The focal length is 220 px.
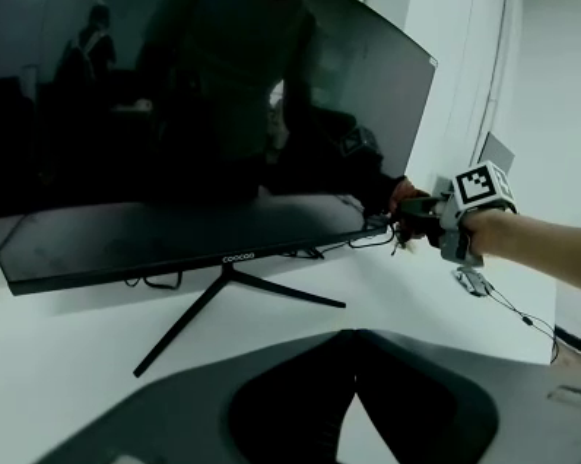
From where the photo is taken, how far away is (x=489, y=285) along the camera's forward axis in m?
0.411

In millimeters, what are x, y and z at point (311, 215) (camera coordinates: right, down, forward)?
(31, -26, 335)

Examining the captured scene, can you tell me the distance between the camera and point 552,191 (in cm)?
81.4

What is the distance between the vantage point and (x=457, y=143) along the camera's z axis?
95.6 cm

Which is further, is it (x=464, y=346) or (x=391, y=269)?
(x=391, y=269)

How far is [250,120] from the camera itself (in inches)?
9.07

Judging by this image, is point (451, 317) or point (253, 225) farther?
point (451, 317)

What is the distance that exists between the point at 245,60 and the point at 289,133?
95 mm

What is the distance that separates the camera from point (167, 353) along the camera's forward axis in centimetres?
27.8

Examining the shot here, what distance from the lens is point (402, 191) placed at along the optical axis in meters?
0.378

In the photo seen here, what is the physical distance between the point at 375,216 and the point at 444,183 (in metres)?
0.987

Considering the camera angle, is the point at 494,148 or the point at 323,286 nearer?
the point at 323,286

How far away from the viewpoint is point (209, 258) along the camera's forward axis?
0.294 meters

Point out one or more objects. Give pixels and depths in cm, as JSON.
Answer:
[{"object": "wide dark curved monitor", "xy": [178, 101], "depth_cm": 19.3}, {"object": "bunched pink-red cloth", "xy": [403, 200], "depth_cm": 36.8}]

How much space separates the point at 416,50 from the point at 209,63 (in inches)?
12.28

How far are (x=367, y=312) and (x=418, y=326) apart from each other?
0.099 meters

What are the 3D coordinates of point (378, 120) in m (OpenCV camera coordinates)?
(0.128, -0.174, 0.295)

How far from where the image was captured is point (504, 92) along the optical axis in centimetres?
88.0
